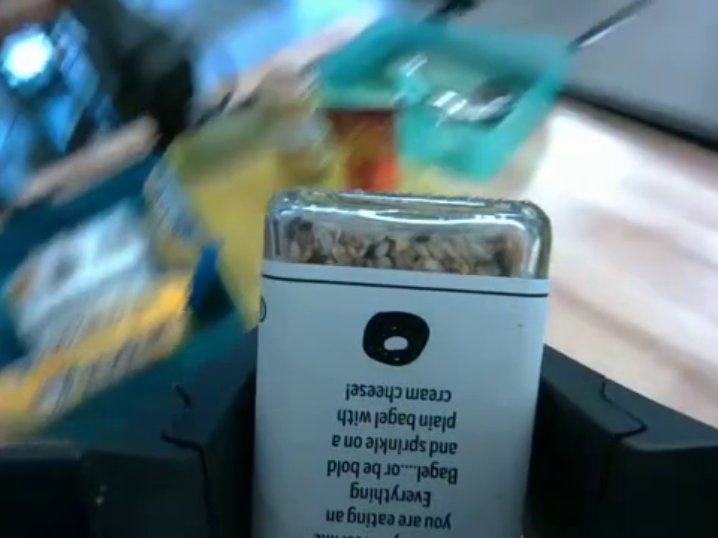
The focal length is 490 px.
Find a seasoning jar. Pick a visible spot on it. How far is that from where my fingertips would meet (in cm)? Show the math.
Where the fingertips would meet: at (384, 347), depth: about 10.9 cm
Seasoning jar: at (404, 304), depth: about 7.0 cm
Ahead = object depth - fingertip depth = 7.0 - 10.9 = -3.9 cm
Right of the fingertips: about -0.1 cm
Down from the fingertips: about -1.3 cm
Total distance = sqrt(ahead^2 + right^2 + down^2) = sqrt((-3.9)^2 + (-0.1)^2 + (-1.3)^2) = 4.1 cm
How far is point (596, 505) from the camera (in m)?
0.067
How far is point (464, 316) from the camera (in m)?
0.070
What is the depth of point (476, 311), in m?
0.070
